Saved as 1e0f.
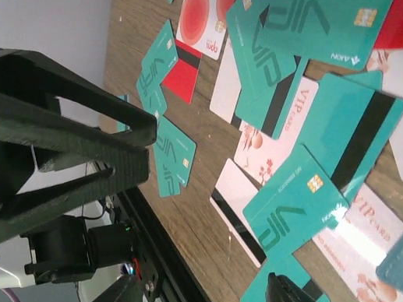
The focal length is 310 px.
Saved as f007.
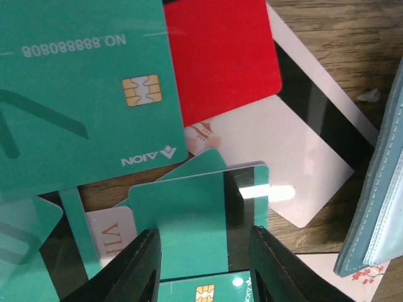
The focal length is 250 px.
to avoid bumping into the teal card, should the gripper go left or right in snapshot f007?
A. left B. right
B. right
